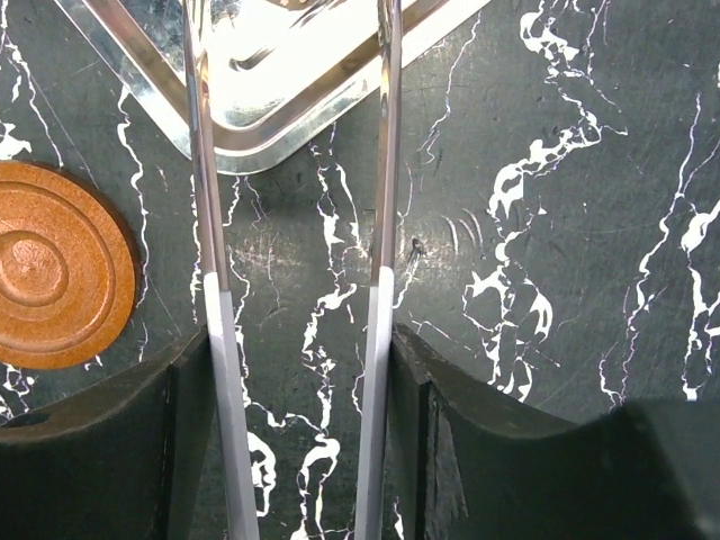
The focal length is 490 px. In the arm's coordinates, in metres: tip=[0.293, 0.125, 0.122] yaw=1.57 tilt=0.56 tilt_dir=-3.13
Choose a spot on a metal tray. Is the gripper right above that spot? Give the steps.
Metal tray: pixel (294, 47)
Going straight down, the gripper lands at: (309, 243)
Gap right in the picture ≈ -0.006 m
Gap up in the picture ≈ 0.093 m
Picture right, in the arm's axes = (cos(yaw), sin(yaw)) = (cos(1.57), sin(1.57)) = (0.001, 1.000)
Picture up, in the arm's axes = (-sin(yaw), cos(yaw)) = (-1.000, 0.001)
Move = gap right × picture right + gap up × picture up = -0.006 × (0.001, 1.000) + 0.093 × (-1.000, 0.001) = (-0.093, -0.006) m
Target = tip + move = (0.293, 0.125) + (-0.093, -0.006) = (0.200, 0.119) m
Distance to move = √((-0.093)² + (-0.006)²) = 0.093 m
Lined up (within 0.02 m)? 0.093 ≥ 0.02, so no
